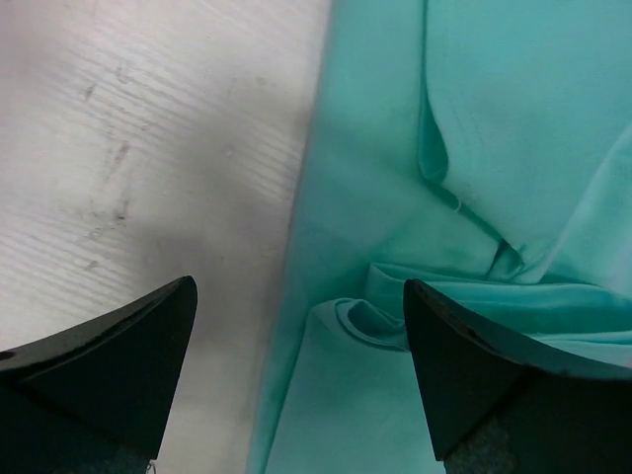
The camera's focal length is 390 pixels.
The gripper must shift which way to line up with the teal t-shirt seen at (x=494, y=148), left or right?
right
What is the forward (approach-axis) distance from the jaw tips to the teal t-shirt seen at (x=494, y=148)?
59 mm
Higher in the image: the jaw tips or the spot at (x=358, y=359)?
the jaw tips
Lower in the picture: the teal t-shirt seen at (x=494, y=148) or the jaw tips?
the jaw tips
